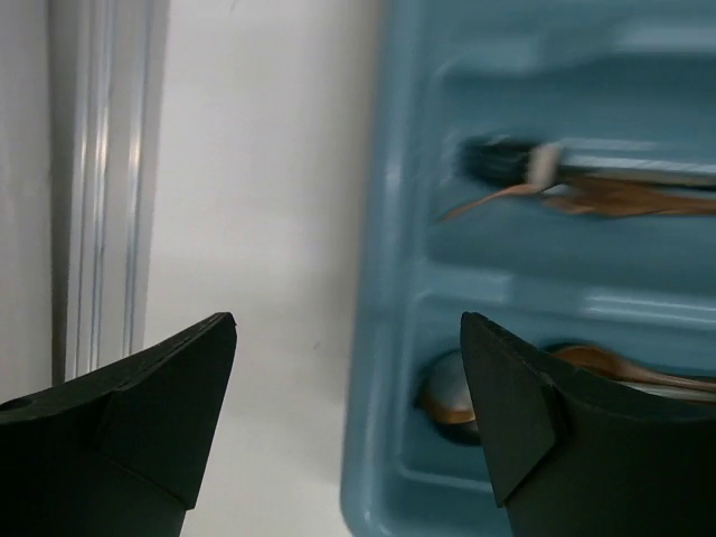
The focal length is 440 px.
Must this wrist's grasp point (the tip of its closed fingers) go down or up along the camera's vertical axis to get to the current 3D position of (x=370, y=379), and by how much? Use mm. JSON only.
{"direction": "down", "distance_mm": 34}

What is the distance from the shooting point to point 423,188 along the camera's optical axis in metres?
0.240

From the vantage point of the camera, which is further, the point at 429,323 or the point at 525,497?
the point at 429,323

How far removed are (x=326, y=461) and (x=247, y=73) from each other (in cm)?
27.7

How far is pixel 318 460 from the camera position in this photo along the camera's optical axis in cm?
31.3

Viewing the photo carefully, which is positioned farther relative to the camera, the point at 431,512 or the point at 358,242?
the point at 358,242

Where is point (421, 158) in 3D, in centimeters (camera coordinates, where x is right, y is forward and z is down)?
(3.1, 22.6, -6.0)

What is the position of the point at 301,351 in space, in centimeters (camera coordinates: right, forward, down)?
(-4.2, 30.8, 5.4)

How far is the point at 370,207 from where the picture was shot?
20.3 centimetres

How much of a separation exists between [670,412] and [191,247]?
30.5 cm

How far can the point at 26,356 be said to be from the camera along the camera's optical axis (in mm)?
373

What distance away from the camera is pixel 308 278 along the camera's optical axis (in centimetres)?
30.3

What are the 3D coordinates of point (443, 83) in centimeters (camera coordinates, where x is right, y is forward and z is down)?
(4.4, 23.4, -10.3)

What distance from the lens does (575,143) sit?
0.842 feet

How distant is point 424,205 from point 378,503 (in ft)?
0.520

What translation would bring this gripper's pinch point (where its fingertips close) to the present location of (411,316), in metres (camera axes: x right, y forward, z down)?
(0.033, 0.090, 0.006)

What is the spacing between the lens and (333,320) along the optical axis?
0.991ft

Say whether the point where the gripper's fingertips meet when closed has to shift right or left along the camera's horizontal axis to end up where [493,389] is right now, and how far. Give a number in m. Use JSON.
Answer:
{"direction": "right", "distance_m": 0.040}

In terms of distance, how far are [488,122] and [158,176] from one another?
0.231m

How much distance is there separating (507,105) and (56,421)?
0.844 feet

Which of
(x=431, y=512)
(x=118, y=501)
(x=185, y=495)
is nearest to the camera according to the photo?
(x=118, y=501)

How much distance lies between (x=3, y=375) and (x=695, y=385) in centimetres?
50.0

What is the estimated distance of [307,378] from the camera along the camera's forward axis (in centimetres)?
30.9

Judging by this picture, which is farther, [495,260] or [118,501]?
[495,260]

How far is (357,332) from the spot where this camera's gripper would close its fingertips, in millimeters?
59

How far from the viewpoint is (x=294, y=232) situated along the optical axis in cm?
30.2

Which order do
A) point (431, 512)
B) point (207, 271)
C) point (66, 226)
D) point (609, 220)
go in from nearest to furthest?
point (431, 512) < point (609, 220) < point (207, 271) < point (66, 226)
